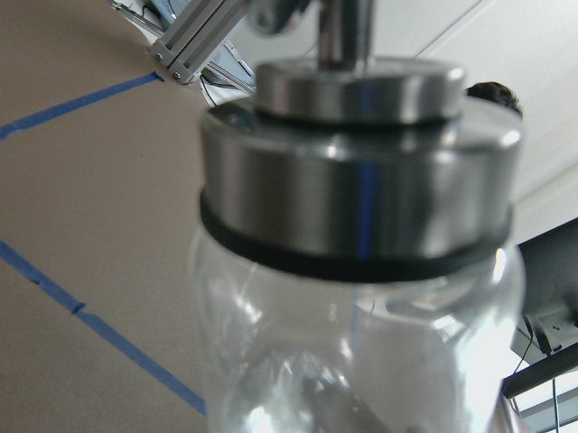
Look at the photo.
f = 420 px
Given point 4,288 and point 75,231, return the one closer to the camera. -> point 4,288
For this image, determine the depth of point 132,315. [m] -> 0.301
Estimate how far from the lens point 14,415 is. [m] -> 0.212
